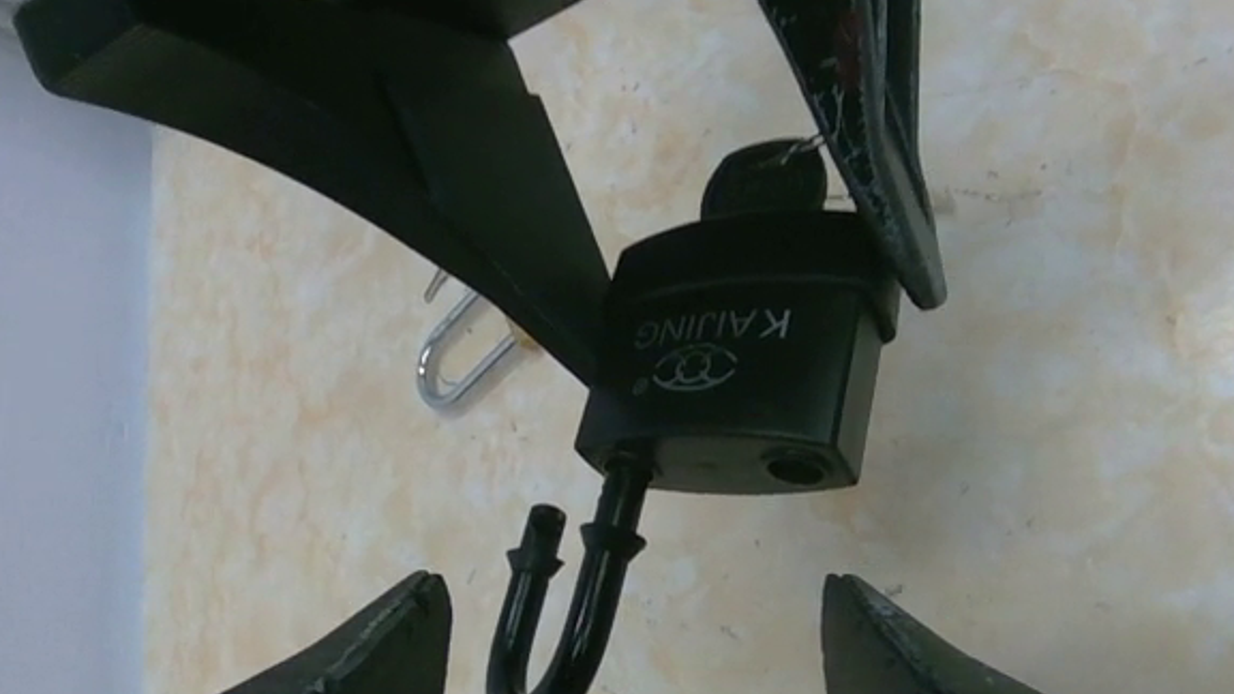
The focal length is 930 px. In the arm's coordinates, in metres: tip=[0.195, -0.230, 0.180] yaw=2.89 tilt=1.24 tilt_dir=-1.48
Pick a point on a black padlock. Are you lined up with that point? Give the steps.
Black padlock: pixel (748, 326)
Going straight down, the gripper lands at: (1035, 643)
Offset right in the picture ≈ 0.012 m (measured parallel to the ground, though from here the point appears left of the landing spot)
Offset up in the picture ≈ 0.049 m
Picture right, in the arm's axes = (cos(yaw), sin(yaw)) = (cos(2.89), sin(2.89)) = (-0.969, 0.249)
Picture up, in the arm's axes = (-sin(yaw), cos(yaw)) = (-0.249, -0.969)
Move = offset right × picture right + offset up × picture up = 0.012 × (-0.969, 0.249) + 0.049 × (-0.249, -0.969) = (-0.024, -0.044) m
Target = tip + move = (0.195, -0.230) + (-0.024, -0.044) = (0.171, -0.274) m
Distance to move = √((-0.024)² + (-0.044)²) = 0.050 m
Lined up (within 0.02 m)? 0.050 ≥ 0.02, so no
